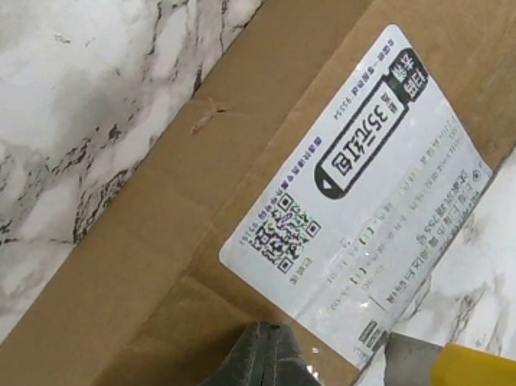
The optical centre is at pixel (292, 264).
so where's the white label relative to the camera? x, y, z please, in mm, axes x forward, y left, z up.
(153, -14, 8)

